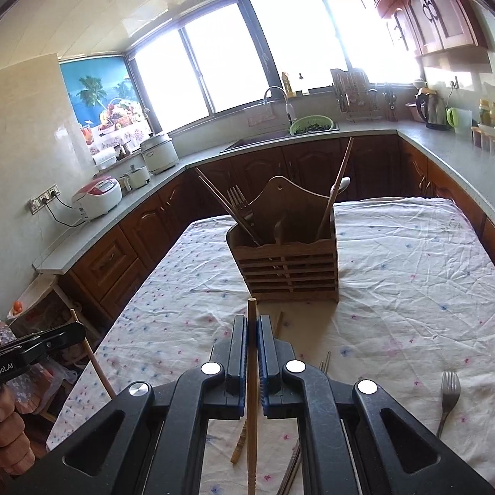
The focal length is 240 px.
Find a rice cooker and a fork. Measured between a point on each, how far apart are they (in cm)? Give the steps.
Rice cooker: pixel (99, 196), depth ≈ 110.6 cm
Fork: pixel (238, 201), depth ≈ 35.5 cm
Difference in the image plane ≈ 88.4 cm
Depth difference = 110.6 - 35.5 = 75.1 cm
Distance = sqrt(difference in the image plane^2 + depth difference^2) = sqrt(88.4^2 + 75.1^2) = 116.0 cm
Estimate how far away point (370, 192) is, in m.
1.267
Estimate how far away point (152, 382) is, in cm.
31.6
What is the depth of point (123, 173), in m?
1.668
